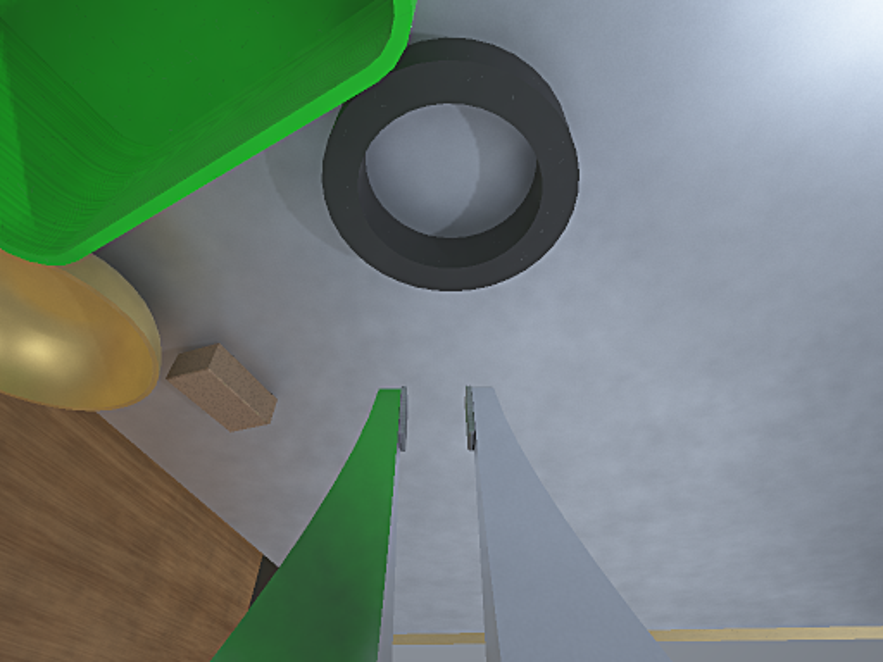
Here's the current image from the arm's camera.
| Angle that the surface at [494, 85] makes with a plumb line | 90 degrees |
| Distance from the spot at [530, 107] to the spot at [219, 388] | 24.5 cm |
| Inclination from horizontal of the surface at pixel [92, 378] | 59 degrees |
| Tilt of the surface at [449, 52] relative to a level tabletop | 89 degrees |
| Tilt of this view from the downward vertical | 46 degrees |
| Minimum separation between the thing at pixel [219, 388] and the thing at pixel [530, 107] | 13.4 cm |
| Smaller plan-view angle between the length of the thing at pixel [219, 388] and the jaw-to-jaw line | 69 degrees |
